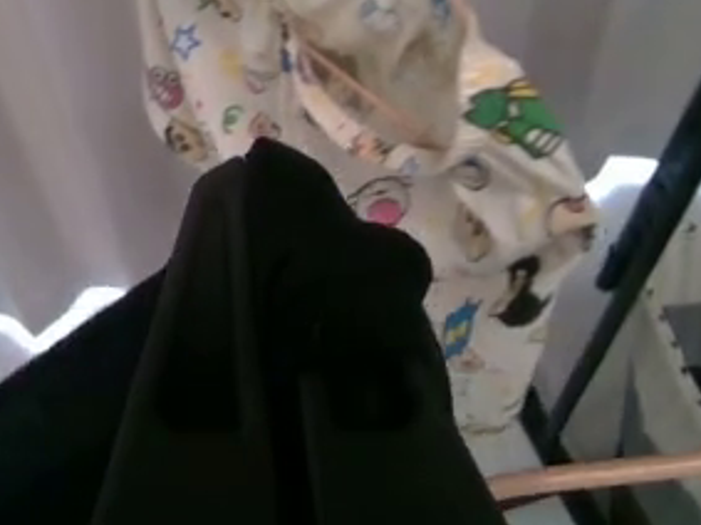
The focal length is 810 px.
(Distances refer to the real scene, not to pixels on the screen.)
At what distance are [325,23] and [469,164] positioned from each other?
121 millimetres

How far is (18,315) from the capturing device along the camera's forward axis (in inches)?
54.88

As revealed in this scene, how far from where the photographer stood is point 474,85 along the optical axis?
1.364 feet

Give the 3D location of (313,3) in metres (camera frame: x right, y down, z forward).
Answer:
(-0.022, -0.152, 0.472)

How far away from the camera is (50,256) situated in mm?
1331

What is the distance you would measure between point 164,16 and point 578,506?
997mm

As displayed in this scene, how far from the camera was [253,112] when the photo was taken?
59.4cm

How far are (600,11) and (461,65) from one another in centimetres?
82.6

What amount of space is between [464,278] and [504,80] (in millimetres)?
132

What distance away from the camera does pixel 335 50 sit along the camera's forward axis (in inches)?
19.13

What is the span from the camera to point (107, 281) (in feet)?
4.702

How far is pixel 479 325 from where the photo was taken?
52.4cm

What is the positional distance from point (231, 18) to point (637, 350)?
0.712 m

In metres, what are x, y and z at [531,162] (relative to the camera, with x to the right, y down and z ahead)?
(0.086, -0.050, 0.422)

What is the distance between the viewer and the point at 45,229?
4.149 ft

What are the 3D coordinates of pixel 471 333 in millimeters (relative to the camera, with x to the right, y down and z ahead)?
(71, 43, 532)

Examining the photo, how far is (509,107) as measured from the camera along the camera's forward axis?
0.415 meters
